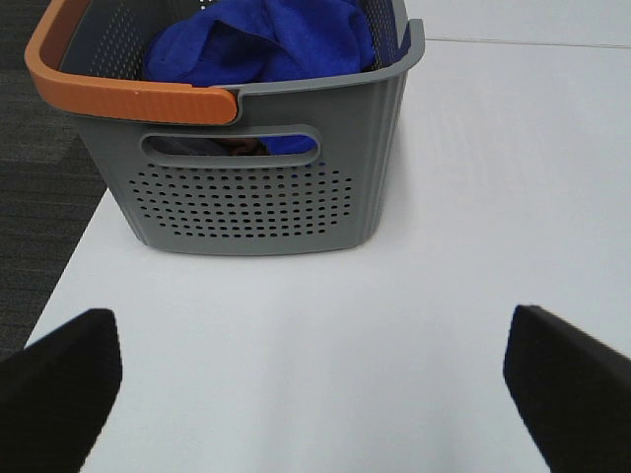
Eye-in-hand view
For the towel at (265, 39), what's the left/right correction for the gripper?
left by 4.2 cm

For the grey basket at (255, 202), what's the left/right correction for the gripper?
left by 4.1 cm

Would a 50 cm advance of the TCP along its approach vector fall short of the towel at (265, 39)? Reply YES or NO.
NO

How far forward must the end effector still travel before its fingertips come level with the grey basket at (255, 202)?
roughly 25.7 cm

